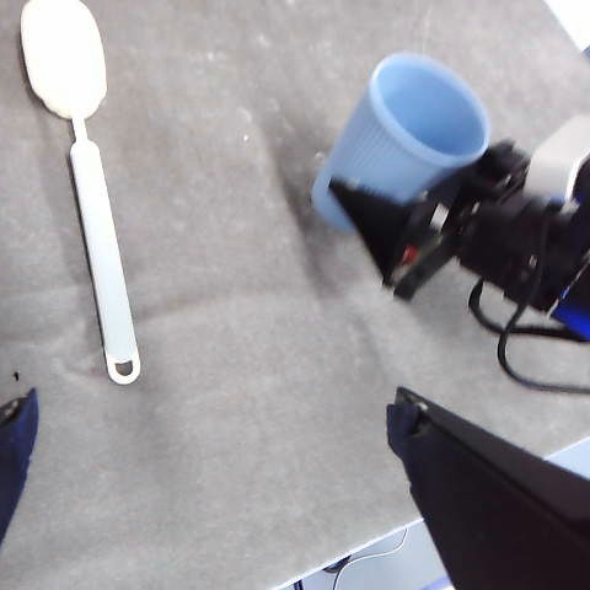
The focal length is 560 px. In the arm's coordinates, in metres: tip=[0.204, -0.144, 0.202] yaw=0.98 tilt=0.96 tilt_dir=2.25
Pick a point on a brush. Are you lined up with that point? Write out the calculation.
Brush: at (89, 209)
Going straight down, the gripper lands at: (68, 530)
Error right in the image: about -0.016 m, after correcting for the viewing angle (in raw pixels, the point is right of the landing spot)
Error up in the image: about 0.189 m
Image right, in the arm's axes = (cos(yaw), sin(yaw)) = (cos(0.98), sin(0.98)) = (0.557, 0.830)
Image up, in the arm's axes = (-sin(yaw), cos(yaw)) = (-0.830, 0.557)
Move = error right * image right + error up * image up = -0.016 * (0.557, 0.830) + 0.189 * (-0.830, 0.557) = (-0.166, 0.092) m
New position = tip + move = (0.204, -0.144) + (-0.166, 0.092) = (0.038, -0.052) m
Distance to move = sqrt((-0.166)^2 + 0.092^2) = 0.190 m
Lined up (within 0.02 m)? 0.190 >= 0.02, so no
